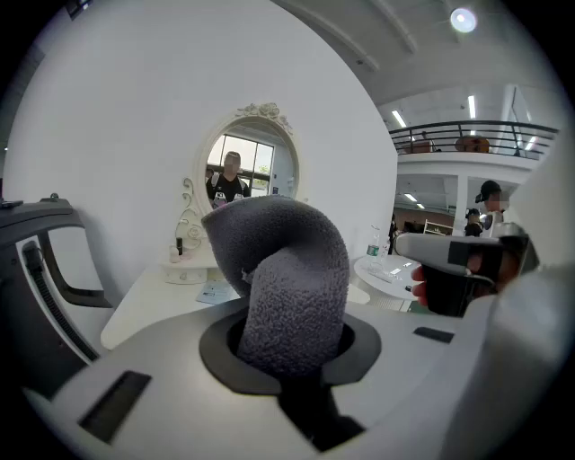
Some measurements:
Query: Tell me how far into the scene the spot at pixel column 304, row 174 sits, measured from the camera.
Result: It's 705 millimeters away.
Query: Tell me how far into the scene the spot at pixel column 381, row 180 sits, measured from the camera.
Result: It's 1189 millimeters away.
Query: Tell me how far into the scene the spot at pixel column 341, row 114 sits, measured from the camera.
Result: It's 764 millimeters away.
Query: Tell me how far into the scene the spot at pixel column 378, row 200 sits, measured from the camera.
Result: It's 1224 millimeters away.
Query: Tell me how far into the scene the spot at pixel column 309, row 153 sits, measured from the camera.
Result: It's 695 millimeters away.
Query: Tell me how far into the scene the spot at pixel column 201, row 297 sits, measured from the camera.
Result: It's 385 millimeters away.
